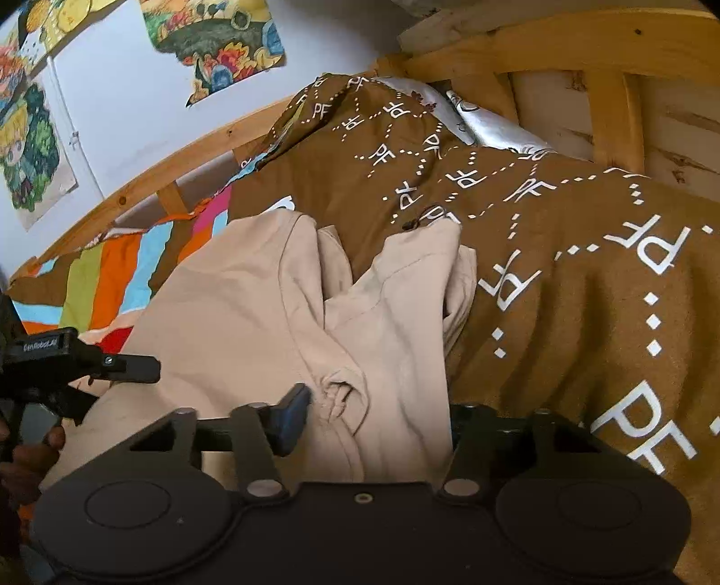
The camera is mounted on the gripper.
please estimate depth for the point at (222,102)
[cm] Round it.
The depth is 57 centimeters.
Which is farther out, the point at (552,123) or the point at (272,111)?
The point at (272,111) is the farther one.
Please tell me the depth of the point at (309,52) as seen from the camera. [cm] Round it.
55 centimeters.
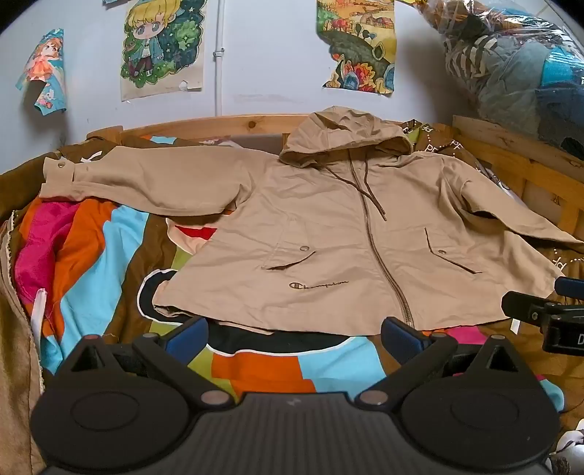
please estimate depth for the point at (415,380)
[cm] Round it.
The depth is 6 centimeters.
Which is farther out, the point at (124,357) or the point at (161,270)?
The point at (161,270) is the farther one.
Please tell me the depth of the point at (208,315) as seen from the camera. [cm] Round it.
29 centimeters.
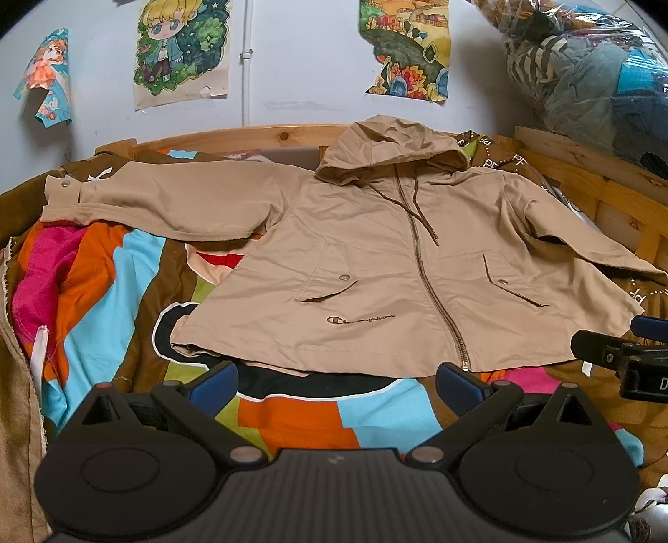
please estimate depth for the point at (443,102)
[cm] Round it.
The depth is 71 centimeters.
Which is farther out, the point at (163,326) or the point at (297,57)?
The point at (297,57) is the farther one.
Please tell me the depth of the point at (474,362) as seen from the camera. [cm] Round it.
29 centimeters.
